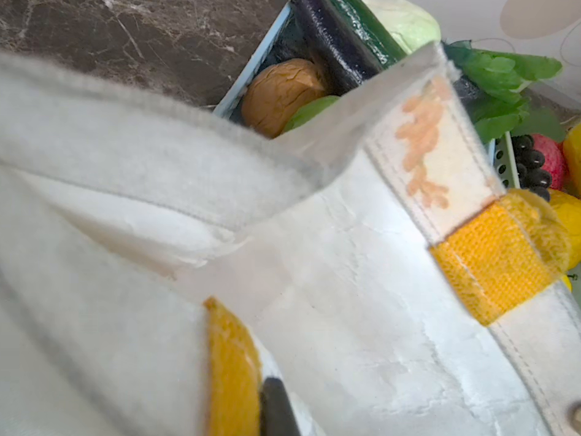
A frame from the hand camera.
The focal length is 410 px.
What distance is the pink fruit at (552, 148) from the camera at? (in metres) 0.420 metres
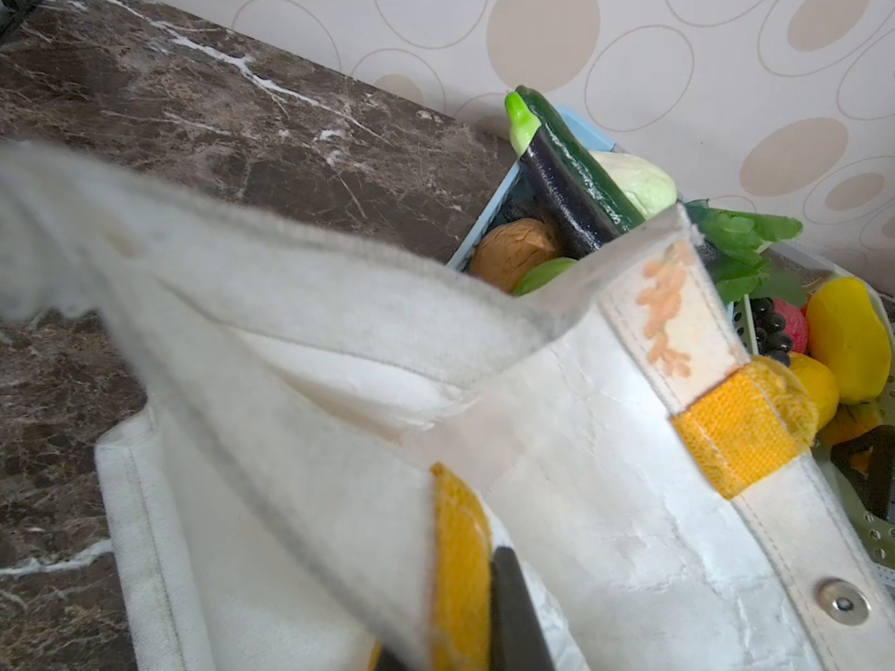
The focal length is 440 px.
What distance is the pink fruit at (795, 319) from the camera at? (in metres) 0.419 metres
